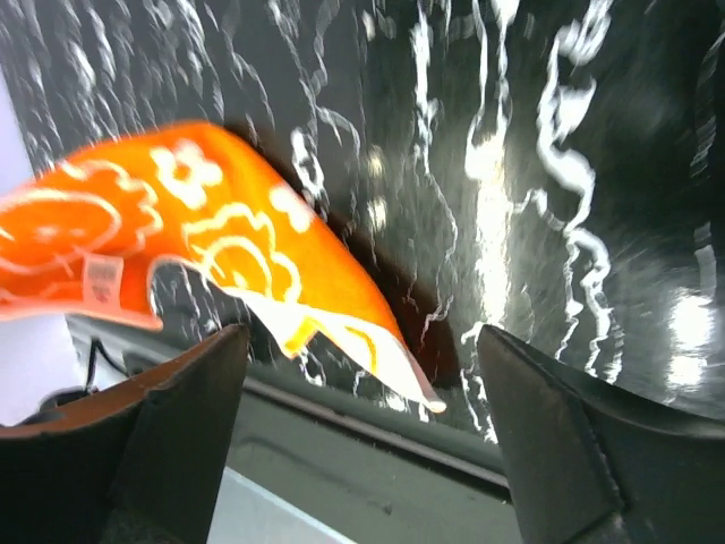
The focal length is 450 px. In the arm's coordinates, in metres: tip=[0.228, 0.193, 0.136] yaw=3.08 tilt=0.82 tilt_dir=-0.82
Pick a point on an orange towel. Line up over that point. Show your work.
Orange towel: at (182, 193)
Going straight down, the gripper lands at: (505, 250)
Error right in the picture ≈ -0.240 m
Error up in the picture ≈ 0.015 m
Picture right, in the arm's axes = (cos(yaw), sin(yaw)) = (cos(3.08), sin(3.08)) = (-0.998, 0.062)
Picture up, in the arm's axes = (-sin(yaw), cos(yaw)) = (-0.062, -0.998)
Move = error right × picture right + error up × picture up = -0.240 × (-0.998, 0.062) + 0.015 × (-0.062, -0.998) = (0.239, -0.030) m
Target = tip + move = (0.228, 0.193) + (0.239, -0.030) = (0.467, 0.163) m
Length of the move = √(0.239² + (-0.030)²) = 0.241 m
Lined up before the move (within 0.02 m)? 0.241 ≥ 0.02, so no
